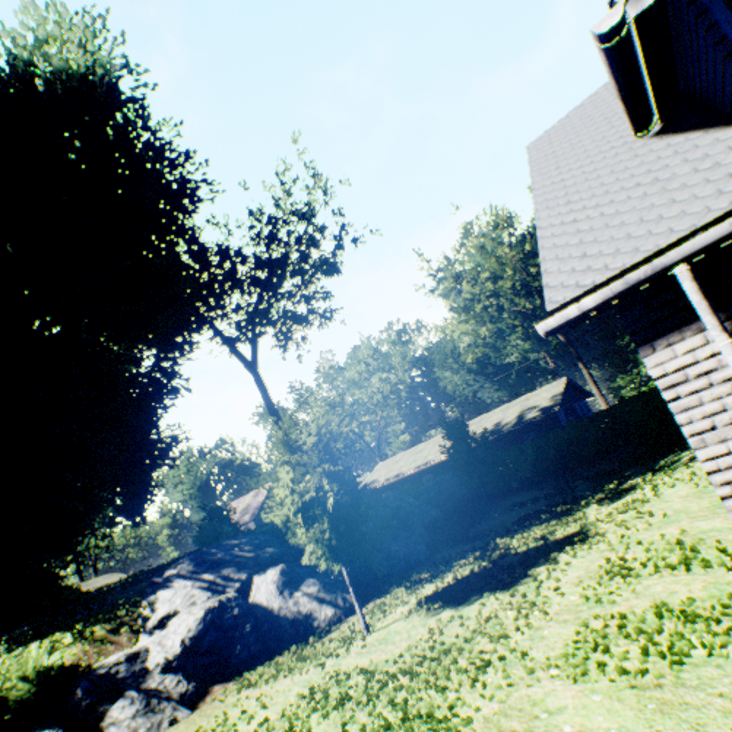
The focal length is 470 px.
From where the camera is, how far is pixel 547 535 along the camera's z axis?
11915 millimetres

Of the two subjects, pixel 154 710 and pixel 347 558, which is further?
pixel 347 558

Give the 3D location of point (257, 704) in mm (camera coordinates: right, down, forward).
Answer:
(-1897, 5946, 7667)

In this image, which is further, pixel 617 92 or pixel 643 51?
pixel 617 92

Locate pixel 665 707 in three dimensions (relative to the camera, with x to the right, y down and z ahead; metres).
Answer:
(2.48, 2.85, 3.72)

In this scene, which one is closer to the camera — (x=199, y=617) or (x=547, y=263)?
(x=547, y=263)

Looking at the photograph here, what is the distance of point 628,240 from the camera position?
4.65 metres

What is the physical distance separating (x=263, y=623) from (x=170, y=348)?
20.9 metres

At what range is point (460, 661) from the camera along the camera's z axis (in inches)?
248

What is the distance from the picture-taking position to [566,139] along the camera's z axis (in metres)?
8.64

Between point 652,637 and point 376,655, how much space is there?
4.77 m

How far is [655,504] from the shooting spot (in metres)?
9.77

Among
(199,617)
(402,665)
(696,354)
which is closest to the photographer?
(696,354)

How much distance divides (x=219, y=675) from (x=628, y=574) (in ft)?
28.7

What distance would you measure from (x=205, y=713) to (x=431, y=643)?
4.71 m

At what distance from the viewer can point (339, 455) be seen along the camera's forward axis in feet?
32.0

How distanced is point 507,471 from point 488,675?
2289 cm

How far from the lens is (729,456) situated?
4.08 m

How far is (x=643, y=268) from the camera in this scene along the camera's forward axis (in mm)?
4098

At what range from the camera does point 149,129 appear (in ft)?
86.4

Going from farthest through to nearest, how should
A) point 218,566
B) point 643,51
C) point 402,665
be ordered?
point 218,566 > point 402,665 > point 643,51

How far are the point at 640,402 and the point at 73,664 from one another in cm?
2051

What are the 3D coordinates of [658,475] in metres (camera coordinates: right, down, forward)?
(7.59, 2.92, 12.18)
